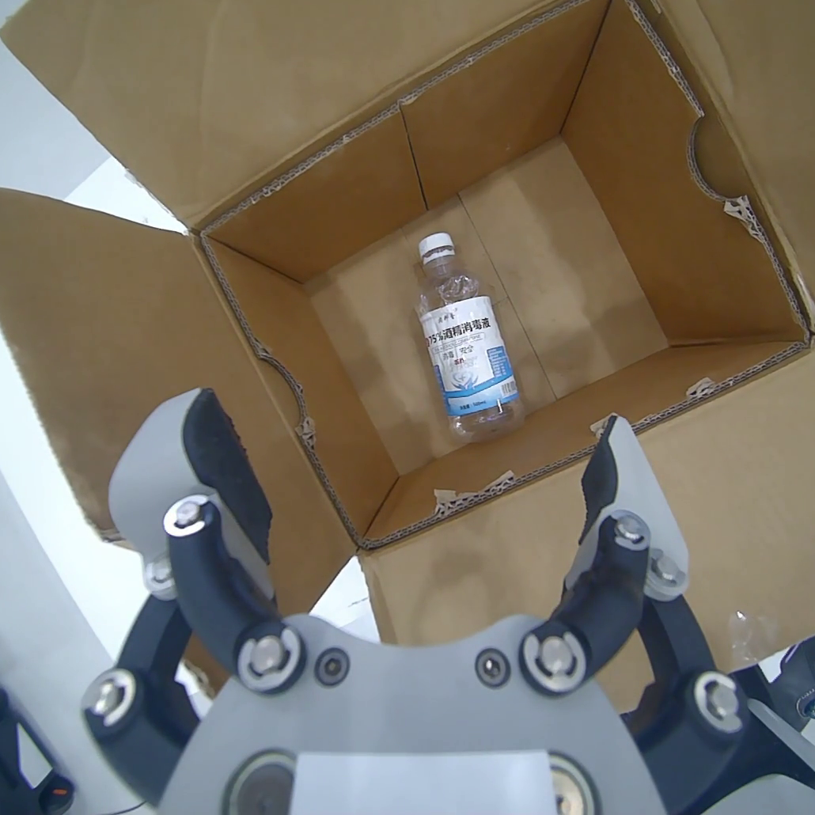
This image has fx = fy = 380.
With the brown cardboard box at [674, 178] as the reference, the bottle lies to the left in the picture.
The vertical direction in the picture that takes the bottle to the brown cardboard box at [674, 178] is up.
